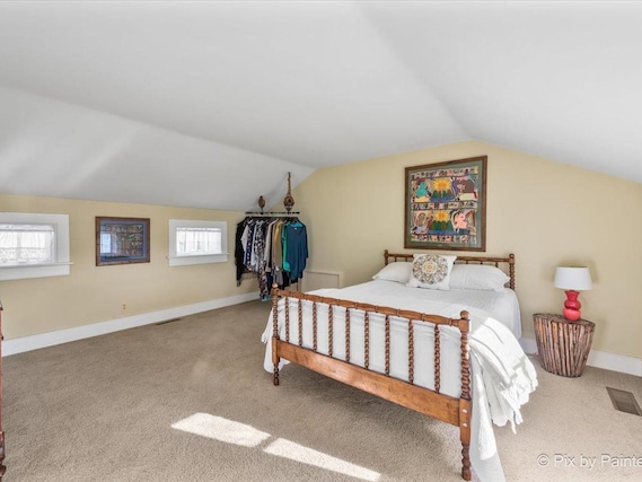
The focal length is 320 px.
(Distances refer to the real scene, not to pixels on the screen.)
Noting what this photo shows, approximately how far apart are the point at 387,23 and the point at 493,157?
2.60 m

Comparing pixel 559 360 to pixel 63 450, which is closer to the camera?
pixel 63 450

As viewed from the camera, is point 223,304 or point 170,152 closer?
point 170,152

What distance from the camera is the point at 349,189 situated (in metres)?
4.84

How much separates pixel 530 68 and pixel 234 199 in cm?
428

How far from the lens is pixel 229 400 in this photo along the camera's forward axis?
93.6 inches

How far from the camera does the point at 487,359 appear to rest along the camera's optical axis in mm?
1702

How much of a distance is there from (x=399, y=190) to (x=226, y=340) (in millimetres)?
2915

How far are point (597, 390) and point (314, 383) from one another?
2266 millimetres

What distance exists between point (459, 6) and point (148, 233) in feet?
14.3

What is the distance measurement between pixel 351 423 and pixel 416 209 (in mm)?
2788

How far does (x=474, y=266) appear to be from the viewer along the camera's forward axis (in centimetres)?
348

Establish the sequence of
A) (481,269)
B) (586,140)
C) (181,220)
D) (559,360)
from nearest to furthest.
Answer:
1. (586,140)
2. (559,360)
3. (481,269)
4. (181,220)

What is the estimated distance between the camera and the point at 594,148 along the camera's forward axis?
2451mm

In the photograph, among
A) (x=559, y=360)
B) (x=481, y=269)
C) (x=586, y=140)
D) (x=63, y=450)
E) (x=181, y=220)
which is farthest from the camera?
(x=181, y=220)

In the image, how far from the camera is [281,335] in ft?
8.70

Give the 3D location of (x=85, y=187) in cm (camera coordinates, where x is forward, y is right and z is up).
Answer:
(354, -272, 61)

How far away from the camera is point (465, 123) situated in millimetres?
3163

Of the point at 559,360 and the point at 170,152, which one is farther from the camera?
the point at 170,152

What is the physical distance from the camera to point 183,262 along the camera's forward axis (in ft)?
15.6

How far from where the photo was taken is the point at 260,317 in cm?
464

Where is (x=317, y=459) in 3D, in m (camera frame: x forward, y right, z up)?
(1.78, -0.02, -1.22)

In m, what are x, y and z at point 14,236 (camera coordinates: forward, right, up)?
(3.25, -3.28, 0.05)
